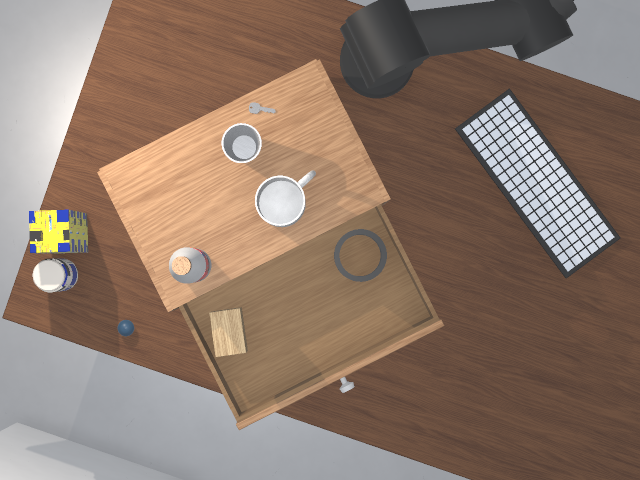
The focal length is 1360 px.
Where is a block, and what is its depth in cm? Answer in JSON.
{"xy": [228, 332], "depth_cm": 243.4}
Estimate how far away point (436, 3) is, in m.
3.23
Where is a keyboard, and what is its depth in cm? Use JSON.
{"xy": [537, 183], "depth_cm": 260.5}
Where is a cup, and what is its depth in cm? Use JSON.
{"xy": [241, 143], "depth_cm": 239.5}
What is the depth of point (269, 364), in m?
2.50
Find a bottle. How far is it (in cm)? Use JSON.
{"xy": [189, 265], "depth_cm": 216.4}
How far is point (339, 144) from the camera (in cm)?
239.9
